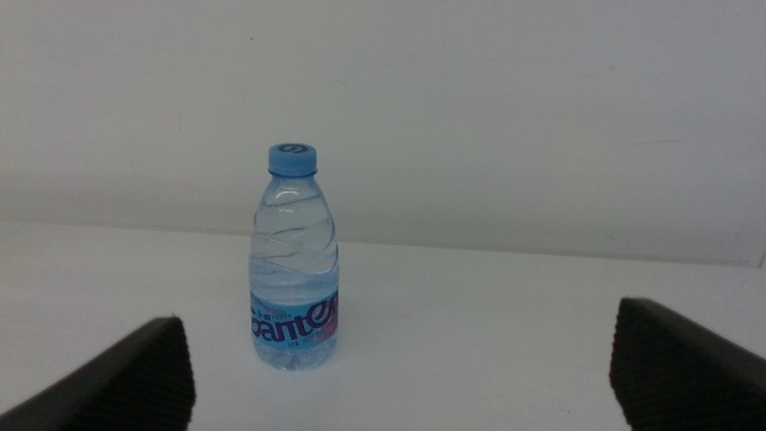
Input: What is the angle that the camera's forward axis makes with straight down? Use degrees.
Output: 65°
